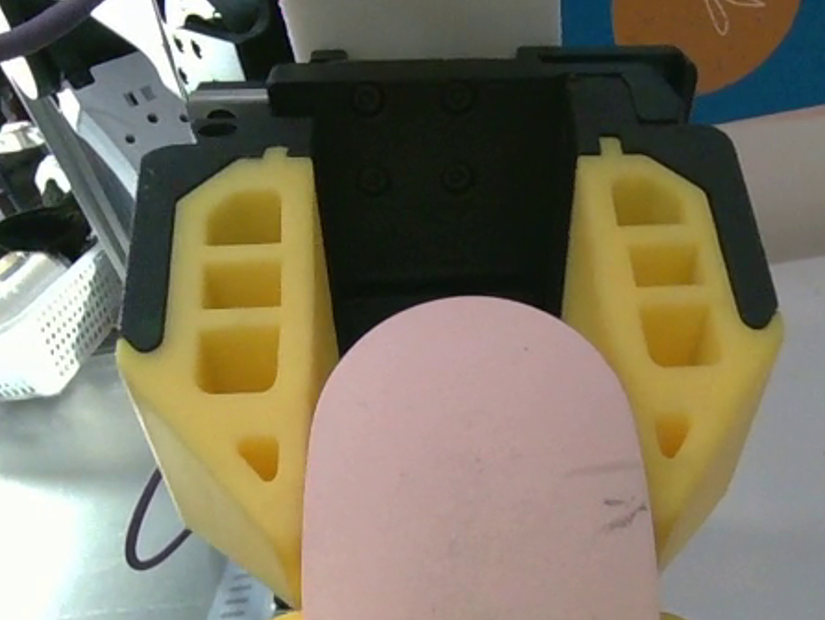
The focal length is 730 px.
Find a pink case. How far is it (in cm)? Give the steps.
Location: (481, 548)
Edges: (302, 556), (655, 556)
Size in the image = 655 − 302 = 353 px
True size ≈ 3.8 cm
Depth = focal length × true size ÷ size in the image = 730 × 3.8 ÷ 353 = 7.9 cm
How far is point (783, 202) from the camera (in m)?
0.734
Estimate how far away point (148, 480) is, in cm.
59.6
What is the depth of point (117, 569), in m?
0.560
